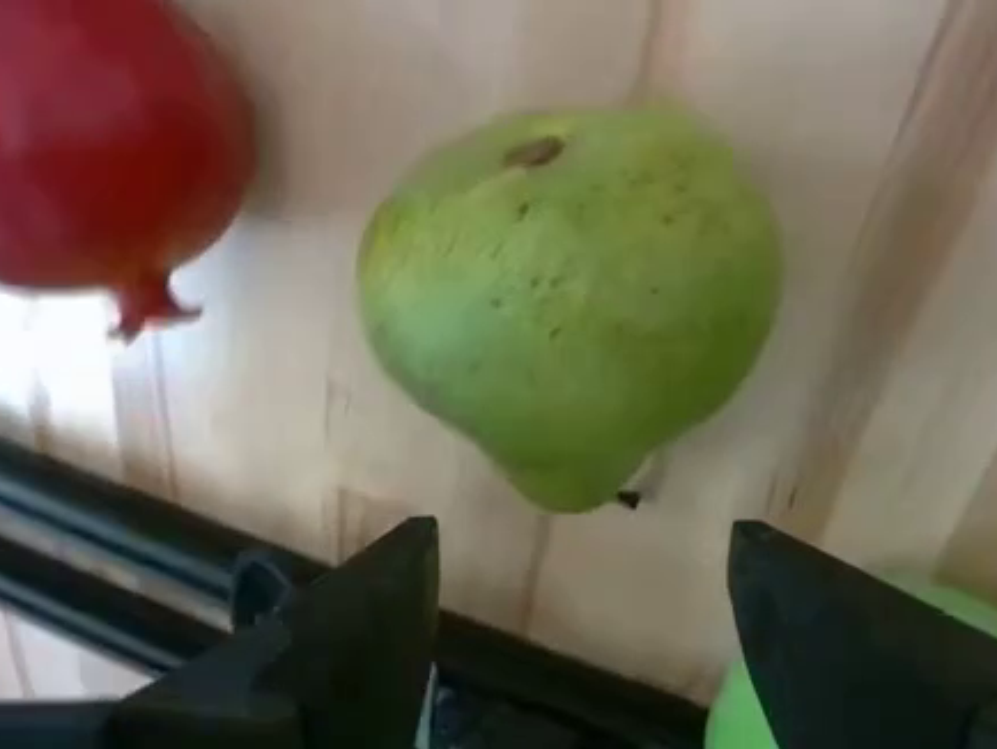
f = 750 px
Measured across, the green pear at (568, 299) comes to 0.065 meters.
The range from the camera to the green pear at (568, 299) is 0.108 meters.
